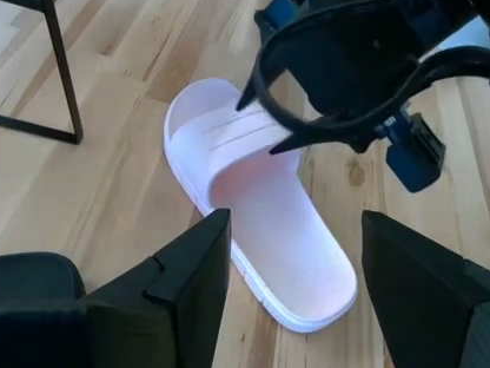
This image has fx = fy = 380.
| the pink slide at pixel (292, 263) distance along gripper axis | 17.5cm |
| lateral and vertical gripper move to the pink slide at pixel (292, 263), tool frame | 1.0cm right and 13.3cm down |
